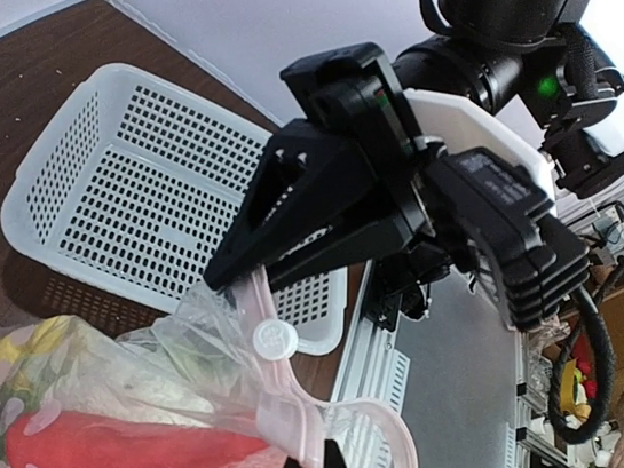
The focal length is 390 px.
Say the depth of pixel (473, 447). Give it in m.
I'd estimate 0.580 meters.
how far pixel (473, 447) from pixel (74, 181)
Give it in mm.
Roughly 745 millimeters in a straight line.
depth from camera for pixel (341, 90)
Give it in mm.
It's about 126 millimeters away.
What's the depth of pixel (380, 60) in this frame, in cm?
12.7 centimeters or so.
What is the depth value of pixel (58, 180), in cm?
I'd estimate 33.5 centimeters.
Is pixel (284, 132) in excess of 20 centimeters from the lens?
No.
